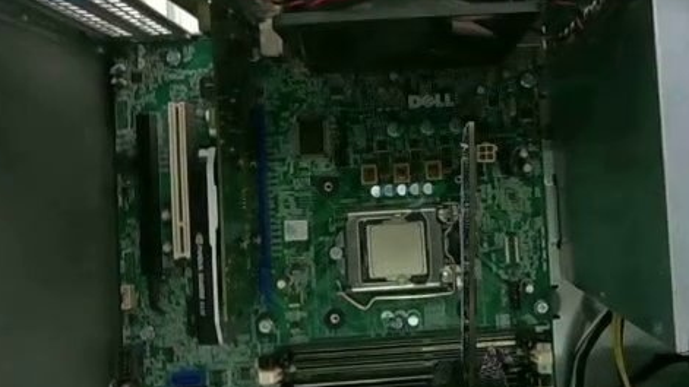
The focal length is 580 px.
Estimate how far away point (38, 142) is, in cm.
26.8
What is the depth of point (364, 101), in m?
0.337
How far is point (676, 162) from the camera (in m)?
0.198
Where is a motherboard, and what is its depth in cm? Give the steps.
Pixel: (293, 237)
Endpoints: (120, 263), (550, 259)
Apparent size = √((550 − 120)² + (263 − 259)²) = 430 px
Physical size ≈ 24.5 cm
Distance = focal length × physical size ÷ apparent size = 580 × 24.5 ÷ 430 = 33.0 cm
